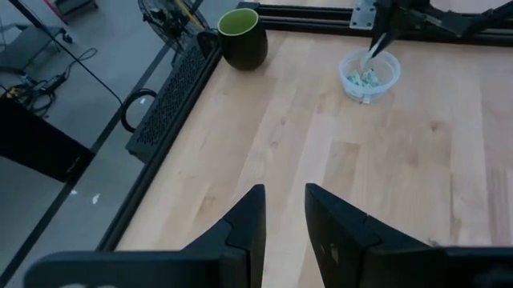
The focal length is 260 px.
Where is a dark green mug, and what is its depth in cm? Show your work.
Position in the image: (243, 36)
Edge pixels: (221, 44), (265, 35)
Apparent size = sqrt((265 - 221)**2 + (44 - 35)**2) = 45 px
Real size ~ 9.1 cm
Depth = focal length * real size / apparent size = 260 * 9.1 / 45 = 52.6 cm
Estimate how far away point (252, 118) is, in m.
0.516
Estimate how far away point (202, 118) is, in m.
0.537
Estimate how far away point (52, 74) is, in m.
2.163
